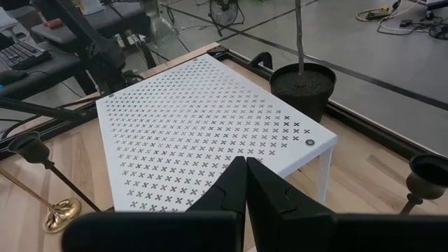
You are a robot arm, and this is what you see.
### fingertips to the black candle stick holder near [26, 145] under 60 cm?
Yes

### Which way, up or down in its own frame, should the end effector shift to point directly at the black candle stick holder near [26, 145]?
Down

